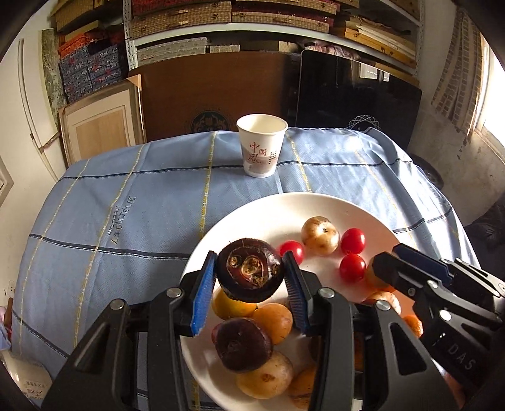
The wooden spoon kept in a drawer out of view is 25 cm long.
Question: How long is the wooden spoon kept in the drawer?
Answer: The wooden spoon is 25 cm long.

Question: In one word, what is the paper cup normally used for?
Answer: Drinking

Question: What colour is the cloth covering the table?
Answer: The cloth on the table is blue.

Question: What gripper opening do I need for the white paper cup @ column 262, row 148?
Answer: 6.2 centimeters

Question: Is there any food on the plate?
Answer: Yes, there is.

